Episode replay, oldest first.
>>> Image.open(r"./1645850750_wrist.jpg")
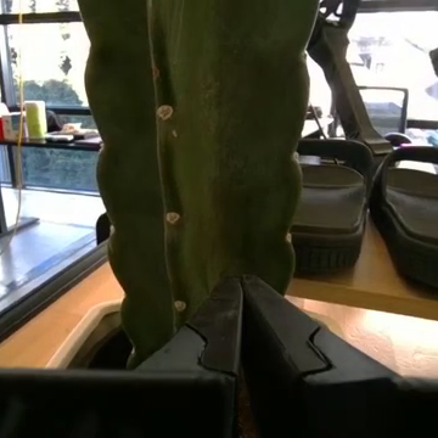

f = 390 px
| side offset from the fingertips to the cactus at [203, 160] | left: 0.3 inches |
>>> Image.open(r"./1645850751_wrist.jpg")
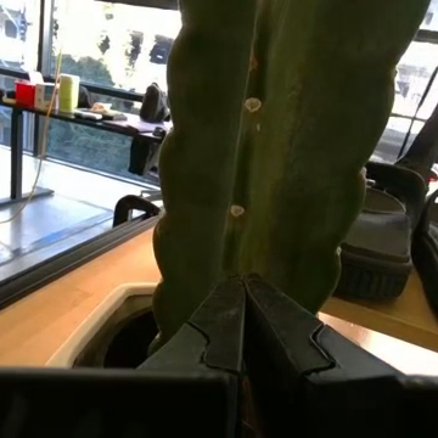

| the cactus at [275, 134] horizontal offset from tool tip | right: 0.5 inches |
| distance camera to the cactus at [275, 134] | 4.4 inches |
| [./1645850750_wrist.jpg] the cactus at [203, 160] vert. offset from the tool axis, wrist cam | up: 1.4 inches |
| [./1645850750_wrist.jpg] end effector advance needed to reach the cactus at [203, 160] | 0.4 inches |
